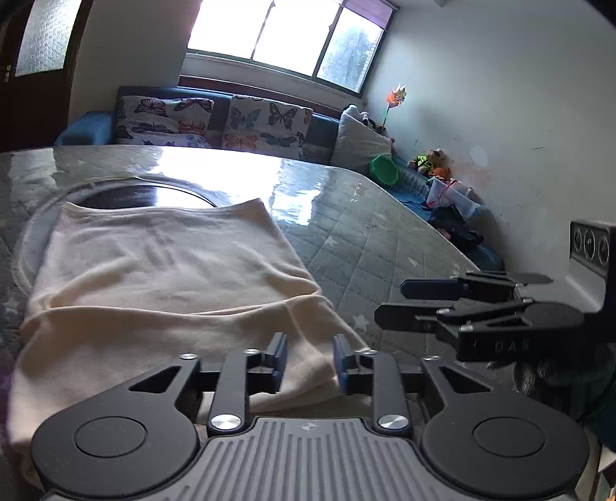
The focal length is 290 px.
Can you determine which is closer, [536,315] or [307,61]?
[536,315]

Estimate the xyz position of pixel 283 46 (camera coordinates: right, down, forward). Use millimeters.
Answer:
(-246, -2178, 2166)

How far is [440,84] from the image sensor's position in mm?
2001

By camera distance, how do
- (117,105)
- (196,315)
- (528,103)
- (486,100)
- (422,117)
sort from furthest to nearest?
(422,117), (486,100), (528,103), (117,105), (196,315)

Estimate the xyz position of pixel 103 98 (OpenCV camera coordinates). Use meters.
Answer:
(-1.320, -1.094, 1.224)

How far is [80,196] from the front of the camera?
290 millimetres

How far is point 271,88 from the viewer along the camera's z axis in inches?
90.66

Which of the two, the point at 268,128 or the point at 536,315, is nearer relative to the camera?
the point at 536,315

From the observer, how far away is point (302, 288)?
276 millimetres

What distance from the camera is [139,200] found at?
331 mm

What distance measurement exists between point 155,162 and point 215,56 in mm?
2304

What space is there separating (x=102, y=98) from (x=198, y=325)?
6.490 feet

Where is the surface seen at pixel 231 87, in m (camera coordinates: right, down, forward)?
(-0.645, -1.505, 1.960)

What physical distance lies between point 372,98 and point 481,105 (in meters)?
1.35

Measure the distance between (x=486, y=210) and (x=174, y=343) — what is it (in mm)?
2284

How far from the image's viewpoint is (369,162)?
2167 millimetres

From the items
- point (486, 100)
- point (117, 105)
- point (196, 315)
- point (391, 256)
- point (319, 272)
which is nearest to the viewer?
point (196, 315)

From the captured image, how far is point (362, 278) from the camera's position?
1.134ft

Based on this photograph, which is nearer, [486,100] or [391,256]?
[391,256]

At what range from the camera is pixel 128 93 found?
1.25 metres

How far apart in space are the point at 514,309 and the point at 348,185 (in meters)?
0.57

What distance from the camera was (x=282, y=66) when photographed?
231.3cm

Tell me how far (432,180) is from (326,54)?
1771 millimetres
